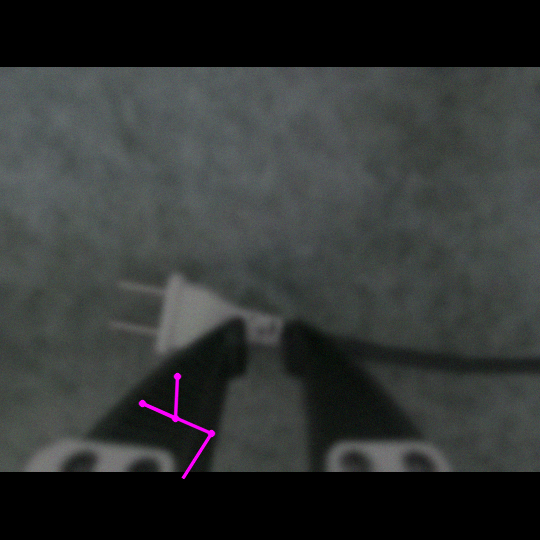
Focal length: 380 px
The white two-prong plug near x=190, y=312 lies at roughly 0.12 metres from the camera.
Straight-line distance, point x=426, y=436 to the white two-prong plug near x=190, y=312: 0.10 metres.
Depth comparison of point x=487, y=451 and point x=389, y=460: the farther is point x=487, y=451.
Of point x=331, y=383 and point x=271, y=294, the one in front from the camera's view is point x=331, y=383.
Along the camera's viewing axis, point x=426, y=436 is 0.14 metres out.
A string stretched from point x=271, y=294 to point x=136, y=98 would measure 0.08 metres.
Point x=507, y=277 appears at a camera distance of 0.13 metres.
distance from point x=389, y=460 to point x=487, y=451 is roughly 0.09 metres
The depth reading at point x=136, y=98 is 0.12 metres.
